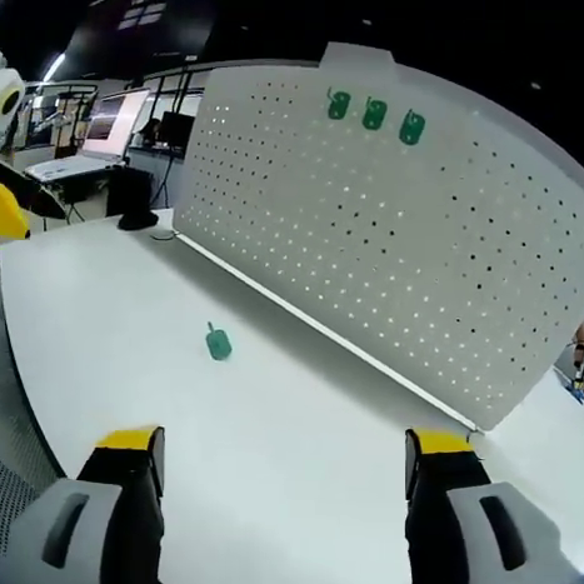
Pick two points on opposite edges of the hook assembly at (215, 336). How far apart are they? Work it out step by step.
Actual size ≈ 4.8 cm
Endpoints: (209, 321), (224, 359)
Size in pixels = √((224 - 209)² + (359 - 321)²) = 41 px
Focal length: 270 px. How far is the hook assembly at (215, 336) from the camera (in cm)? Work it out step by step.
Depth = focal length × actual size / size in pixels = 270 × 4.8 / 41 = 31.6 cm
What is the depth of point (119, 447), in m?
0.074
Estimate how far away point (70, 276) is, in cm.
31.4
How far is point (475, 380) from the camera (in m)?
0.282
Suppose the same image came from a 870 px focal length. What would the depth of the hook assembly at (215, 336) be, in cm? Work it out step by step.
Depth = focal length × actual size / size in pixels = 870 × 4.8 / 41 = 101.9 cm
